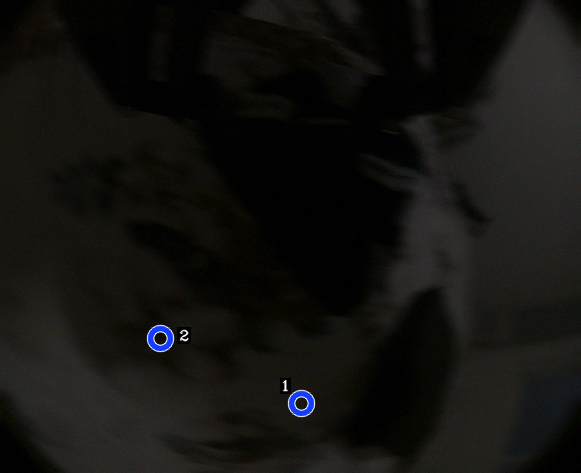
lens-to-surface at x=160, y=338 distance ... 9.7 centimetres
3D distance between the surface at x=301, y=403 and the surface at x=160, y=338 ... 13.0 centimetres
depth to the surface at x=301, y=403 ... 14.8 centimetres
